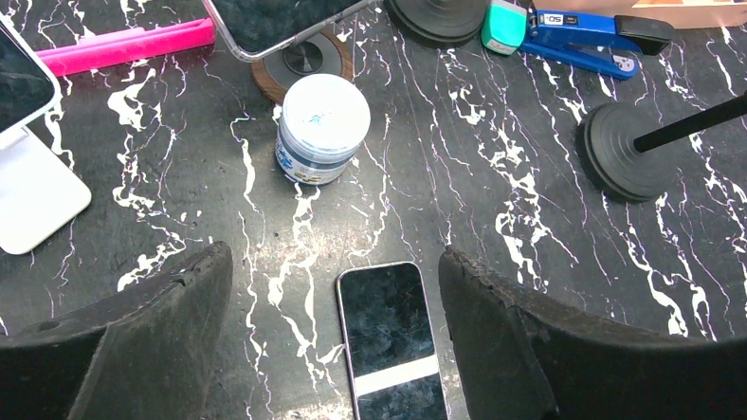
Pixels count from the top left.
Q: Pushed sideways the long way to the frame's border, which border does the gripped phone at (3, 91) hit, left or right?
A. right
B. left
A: A
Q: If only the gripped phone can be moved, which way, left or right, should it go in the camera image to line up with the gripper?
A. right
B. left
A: A
